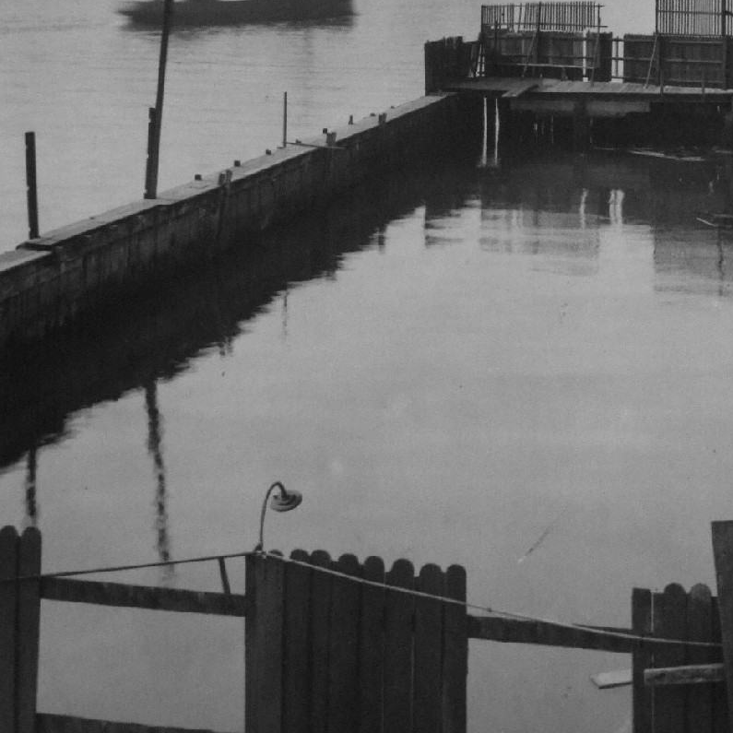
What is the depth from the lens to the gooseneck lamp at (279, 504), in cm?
886.7
